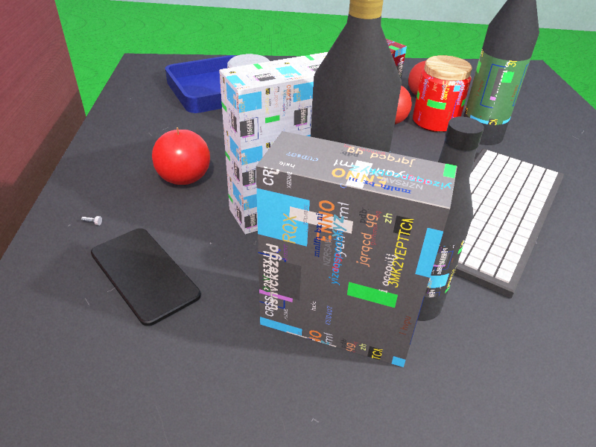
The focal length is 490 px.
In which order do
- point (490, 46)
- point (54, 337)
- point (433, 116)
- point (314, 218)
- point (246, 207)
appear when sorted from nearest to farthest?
point (314, 218)
point (54, 337)
point (246, 207)
point (490, 46)
point (433, 116)

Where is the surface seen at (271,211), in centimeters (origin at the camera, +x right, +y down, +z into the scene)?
(-2.3, -1.1, 43.5)

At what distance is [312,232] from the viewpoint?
0.434m

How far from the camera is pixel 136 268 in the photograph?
59.3 cm

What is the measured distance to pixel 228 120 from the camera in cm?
58.7

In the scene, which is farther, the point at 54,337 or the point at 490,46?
the point at 490,46

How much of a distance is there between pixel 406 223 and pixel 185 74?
30.38 inches

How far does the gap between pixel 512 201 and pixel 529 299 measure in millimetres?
175

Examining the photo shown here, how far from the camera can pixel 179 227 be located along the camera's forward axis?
0.665 m

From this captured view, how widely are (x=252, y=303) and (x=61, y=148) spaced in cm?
74.4

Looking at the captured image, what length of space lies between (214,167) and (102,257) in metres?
0.243

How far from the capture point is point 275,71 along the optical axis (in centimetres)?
56.5

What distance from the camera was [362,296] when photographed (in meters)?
0.464

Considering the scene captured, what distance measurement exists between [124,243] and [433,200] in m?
0.409

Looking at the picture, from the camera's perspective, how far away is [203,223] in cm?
67.4

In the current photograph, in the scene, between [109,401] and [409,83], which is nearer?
[109,401]

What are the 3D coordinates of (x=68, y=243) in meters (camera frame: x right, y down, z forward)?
(-0.295, 0.025, 0.635)

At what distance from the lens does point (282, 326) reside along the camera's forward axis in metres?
0.533

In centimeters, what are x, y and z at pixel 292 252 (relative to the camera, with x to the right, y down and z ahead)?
(-0.5, 2.7, 45.9)

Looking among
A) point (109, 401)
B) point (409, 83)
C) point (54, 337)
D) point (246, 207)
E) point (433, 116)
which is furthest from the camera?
point (409, 83)

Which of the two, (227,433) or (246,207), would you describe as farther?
(246,207)

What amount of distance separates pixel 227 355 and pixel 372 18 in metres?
0.357

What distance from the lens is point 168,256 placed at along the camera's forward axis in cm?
61.0
